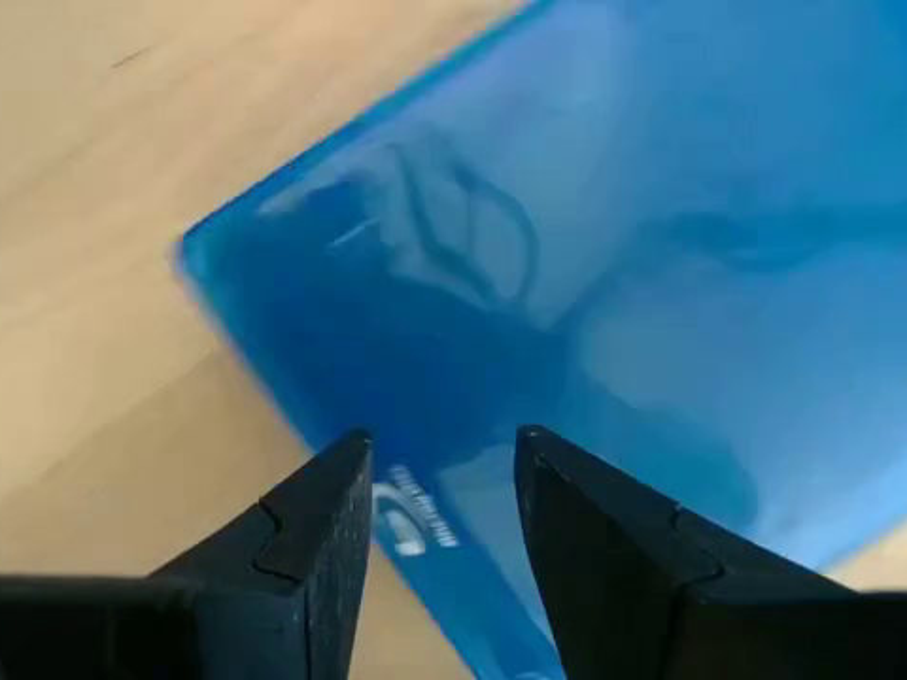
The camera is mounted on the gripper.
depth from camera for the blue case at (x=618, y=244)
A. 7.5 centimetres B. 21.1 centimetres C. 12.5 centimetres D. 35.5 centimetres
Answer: C. 12.5 centimetres
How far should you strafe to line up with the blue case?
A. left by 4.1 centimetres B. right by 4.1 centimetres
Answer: B. right by 4.1 centimetres
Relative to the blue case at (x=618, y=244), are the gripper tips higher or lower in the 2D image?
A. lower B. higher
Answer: A. lower
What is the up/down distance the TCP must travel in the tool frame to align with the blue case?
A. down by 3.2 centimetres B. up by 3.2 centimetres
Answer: B. up by 3.2 centimetres
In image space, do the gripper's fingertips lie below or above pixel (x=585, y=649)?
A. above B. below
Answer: A. above
